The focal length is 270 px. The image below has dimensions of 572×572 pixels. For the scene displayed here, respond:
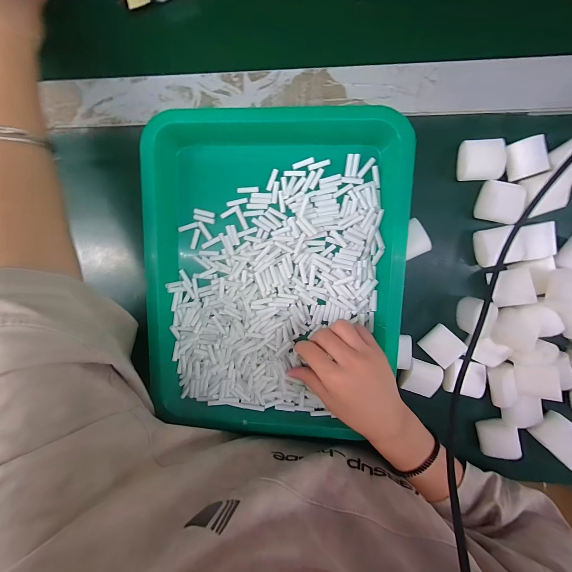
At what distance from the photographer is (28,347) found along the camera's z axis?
0.581 ft

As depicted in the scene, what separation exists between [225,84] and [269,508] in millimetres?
393

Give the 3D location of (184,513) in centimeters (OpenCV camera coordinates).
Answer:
(-7.1, 16.1, 19.0)

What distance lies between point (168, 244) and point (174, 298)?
0.060 m

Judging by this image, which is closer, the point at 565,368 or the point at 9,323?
the point at 9,323

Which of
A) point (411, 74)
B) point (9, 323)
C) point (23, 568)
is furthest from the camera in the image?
point (411, 74)

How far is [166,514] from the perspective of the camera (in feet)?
0.601

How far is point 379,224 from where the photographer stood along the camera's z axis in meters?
0.275

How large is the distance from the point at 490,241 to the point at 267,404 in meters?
0.285

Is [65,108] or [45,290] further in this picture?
[65,108]

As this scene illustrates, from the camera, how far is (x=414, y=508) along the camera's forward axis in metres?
0.222

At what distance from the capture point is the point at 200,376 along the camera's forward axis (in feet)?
1.018

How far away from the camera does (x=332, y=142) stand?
28.0cm

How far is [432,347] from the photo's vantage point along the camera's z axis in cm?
29.0

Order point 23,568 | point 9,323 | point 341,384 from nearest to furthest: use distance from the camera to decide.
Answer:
point 23,568 < point 9,323 < point 341,384

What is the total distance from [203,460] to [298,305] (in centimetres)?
16.8

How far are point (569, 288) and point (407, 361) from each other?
0.161 m

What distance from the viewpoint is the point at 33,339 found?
0.180 m

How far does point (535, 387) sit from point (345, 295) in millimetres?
213

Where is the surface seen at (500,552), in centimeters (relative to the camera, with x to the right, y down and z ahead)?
(16.6, 20.7, 20.8)

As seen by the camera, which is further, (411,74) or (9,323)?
(411,74)

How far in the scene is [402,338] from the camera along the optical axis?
29.5 cm

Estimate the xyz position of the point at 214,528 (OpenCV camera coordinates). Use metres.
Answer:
(-0.047, 0.159, 0.176)
